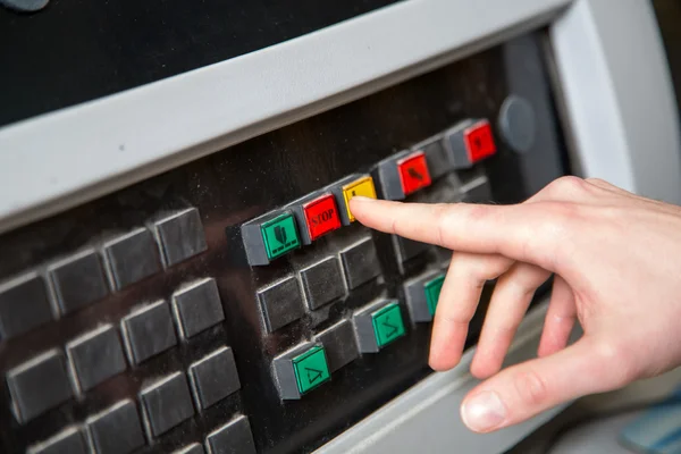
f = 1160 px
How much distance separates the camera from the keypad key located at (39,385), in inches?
The depth is 14 inches.
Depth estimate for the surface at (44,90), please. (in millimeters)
373 millimeters.
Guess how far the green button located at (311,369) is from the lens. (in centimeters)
Roughly 43 centimeters.
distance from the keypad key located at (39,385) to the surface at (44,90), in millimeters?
Around 94 millimeters.
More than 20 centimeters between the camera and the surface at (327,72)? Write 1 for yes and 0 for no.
1
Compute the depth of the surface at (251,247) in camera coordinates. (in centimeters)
Roughly 42 centimeters from the viewpoint.
